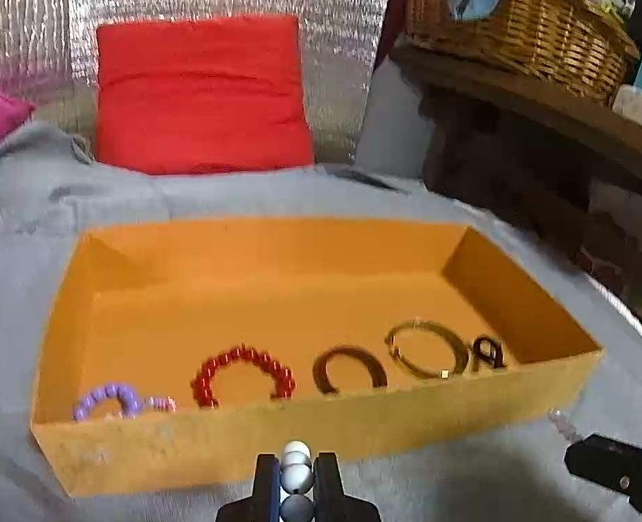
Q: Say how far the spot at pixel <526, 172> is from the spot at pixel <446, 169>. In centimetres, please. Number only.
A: 24.1
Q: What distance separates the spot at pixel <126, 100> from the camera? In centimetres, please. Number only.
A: 68.1
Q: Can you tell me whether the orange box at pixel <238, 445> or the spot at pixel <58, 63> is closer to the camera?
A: orange box at pixel <238, 445>
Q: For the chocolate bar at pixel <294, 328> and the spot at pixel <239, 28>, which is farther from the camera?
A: not found
